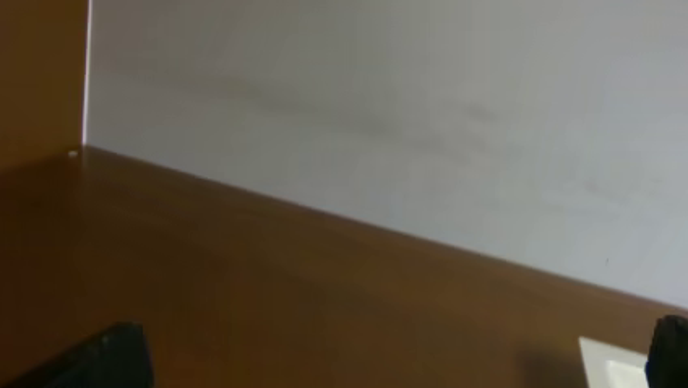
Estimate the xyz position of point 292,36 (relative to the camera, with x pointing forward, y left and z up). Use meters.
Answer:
(0.617, 0.059, 0.184)

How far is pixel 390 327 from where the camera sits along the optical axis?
1.564 ft

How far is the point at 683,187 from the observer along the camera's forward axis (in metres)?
0.54

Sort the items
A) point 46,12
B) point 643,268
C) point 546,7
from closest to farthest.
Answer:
point 546,7 < point 643,268 < point 46,12

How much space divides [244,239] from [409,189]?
198mm

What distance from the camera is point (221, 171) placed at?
0.70 m

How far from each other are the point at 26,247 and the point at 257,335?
0.779 feet

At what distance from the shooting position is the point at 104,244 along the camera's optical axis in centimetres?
53.7

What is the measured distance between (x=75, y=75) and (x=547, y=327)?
65.0 centimetres

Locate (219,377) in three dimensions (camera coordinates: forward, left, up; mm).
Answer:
(395, 87, -130)

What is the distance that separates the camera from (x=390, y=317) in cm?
48.9

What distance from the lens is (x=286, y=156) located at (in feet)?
2.19

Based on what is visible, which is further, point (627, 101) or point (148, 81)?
point (148, 81)

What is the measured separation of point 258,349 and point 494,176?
324mm

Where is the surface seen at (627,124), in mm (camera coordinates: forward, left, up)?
(533, -305, 74)

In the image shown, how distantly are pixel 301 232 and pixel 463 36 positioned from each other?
0.28 metres

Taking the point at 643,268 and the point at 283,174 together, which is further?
the point at 283,174

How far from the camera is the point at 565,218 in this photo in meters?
0.59

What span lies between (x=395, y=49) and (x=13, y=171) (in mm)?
463

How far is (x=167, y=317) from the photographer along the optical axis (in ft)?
1.48

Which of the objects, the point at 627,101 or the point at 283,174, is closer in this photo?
the point at 627,101

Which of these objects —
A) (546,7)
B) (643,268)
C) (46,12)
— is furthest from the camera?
(46,12)

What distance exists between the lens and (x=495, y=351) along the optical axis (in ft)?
1.52
